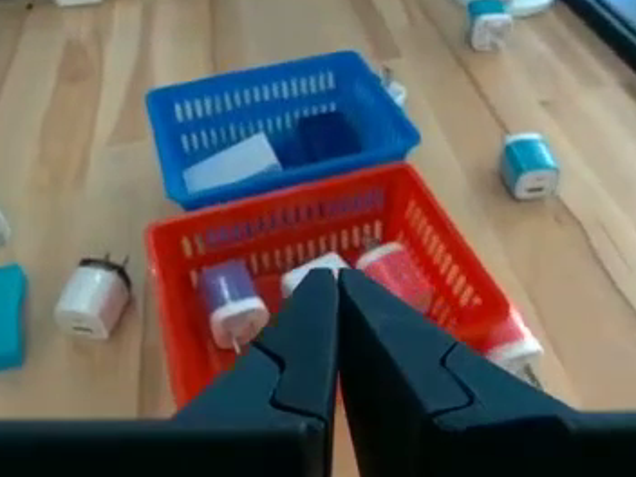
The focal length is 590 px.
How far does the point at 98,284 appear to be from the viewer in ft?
1.037

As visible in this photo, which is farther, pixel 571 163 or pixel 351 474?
pixel 571 163

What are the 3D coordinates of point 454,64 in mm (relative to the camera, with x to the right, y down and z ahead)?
(119, -153, 510)

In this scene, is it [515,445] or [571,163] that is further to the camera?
[571,163]

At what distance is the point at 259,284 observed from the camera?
34.9cm

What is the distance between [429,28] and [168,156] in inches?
12.27

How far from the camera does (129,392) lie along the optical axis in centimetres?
30.7

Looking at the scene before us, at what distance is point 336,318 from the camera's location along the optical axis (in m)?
0.086

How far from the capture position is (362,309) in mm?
87

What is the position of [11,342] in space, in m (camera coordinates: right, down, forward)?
(-0.164, 0.055, 0.310)

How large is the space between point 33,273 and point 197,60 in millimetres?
253

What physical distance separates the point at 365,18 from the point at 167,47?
0.194 m

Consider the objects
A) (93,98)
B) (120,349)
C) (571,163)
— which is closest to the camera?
(120,349)

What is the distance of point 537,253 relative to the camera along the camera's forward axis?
0.371 m

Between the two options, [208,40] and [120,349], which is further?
[208,40]

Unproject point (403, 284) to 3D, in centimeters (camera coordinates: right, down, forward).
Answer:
(4.5, 2.4, 31.7)

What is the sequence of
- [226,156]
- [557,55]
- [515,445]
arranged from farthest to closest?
[557,55], [226,156], [515,445]

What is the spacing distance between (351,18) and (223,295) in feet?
1.185

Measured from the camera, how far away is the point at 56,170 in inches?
16.49

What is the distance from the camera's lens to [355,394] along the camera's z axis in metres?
0.091

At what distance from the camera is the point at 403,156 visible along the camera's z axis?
353 mm

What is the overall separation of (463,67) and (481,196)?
0.513ft

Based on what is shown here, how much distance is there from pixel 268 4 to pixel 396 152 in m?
0.318
